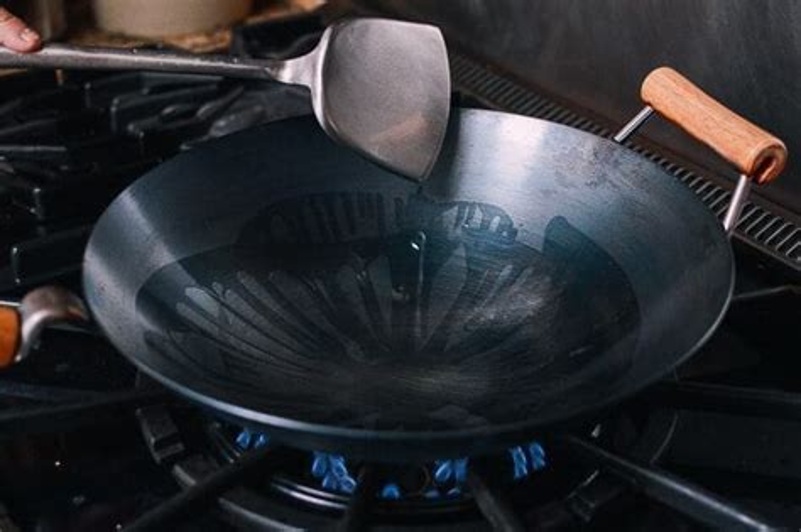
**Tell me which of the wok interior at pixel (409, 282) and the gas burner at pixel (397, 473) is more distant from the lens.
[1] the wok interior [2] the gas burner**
1

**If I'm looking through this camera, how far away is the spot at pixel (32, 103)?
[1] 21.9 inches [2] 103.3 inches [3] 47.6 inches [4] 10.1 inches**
3

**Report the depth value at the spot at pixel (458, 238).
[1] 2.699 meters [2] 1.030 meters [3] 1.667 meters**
2

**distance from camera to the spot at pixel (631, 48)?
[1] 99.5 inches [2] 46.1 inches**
2

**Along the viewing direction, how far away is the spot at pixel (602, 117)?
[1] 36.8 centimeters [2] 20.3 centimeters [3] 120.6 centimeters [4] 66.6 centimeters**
3

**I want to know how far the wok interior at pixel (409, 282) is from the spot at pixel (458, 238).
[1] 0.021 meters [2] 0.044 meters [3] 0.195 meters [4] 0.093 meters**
2

